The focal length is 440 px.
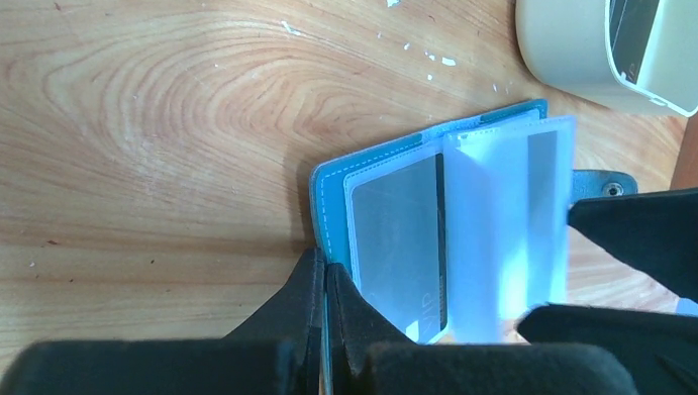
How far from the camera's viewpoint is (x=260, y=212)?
138mm

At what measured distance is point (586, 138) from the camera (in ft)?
0.957

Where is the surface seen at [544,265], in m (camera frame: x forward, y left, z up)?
(0.206, -0.091, -0.032)

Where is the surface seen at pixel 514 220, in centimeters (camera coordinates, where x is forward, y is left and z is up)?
(19.4, -7.2, -1.0)

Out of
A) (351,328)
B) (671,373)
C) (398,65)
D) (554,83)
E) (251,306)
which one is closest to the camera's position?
(351,328)

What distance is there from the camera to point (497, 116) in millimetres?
211

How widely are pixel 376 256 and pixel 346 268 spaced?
0.050 feet

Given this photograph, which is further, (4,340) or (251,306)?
(251,306)

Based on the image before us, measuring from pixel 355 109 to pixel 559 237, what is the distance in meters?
0.119

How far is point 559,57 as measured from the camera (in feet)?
0.645

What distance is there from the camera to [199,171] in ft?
0.402

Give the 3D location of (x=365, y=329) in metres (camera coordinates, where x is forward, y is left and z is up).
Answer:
(0.087, -0.003, -0.027)

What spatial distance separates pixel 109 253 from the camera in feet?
0.360

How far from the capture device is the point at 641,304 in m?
0.471

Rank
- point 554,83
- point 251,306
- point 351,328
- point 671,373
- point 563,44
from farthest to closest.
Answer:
point 554,83 → point 563,44 → point 251,306 → point 671,373 → point 351,328

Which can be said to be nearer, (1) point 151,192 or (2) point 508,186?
(1) point 151,192

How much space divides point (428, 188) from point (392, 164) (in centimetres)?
2.7

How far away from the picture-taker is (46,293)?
10.2cm

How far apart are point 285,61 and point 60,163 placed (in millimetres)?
69

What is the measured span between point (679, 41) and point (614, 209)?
0.620 feet

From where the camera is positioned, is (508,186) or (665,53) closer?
(508,186)

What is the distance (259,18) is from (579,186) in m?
0.179

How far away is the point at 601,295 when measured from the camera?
376 mm
